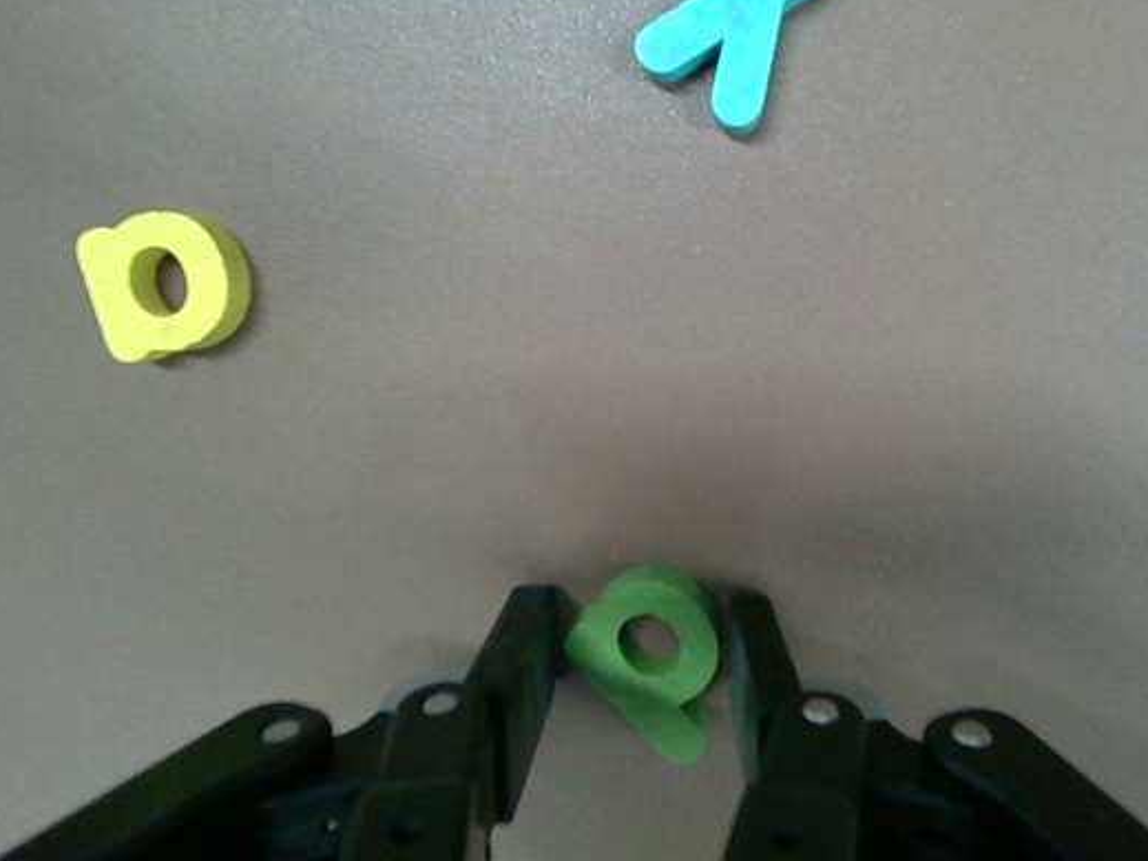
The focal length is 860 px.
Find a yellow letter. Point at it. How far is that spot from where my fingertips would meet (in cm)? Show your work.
Where the fingertips would meet: pixel (646, 645), depth ≈ 16.4 cm
Yellow letter: pixel (118, 257), depth ≈ 14.8 cm
Forward = object depth - fingertip depth = 14.8 - 16.4 = -1.6 cm
Right of the fingertips ≈ -9.1 cm
Down from the fingertips ≈ -7.3 cm
Distance = √(forward² + right² + down²) = √((-1.6)² + (-9.1)² + (-7.3)²) = 11.8 cm
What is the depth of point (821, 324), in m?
0.151
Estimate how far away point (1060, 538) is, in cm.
15.2
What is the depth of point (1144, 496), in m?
0.151
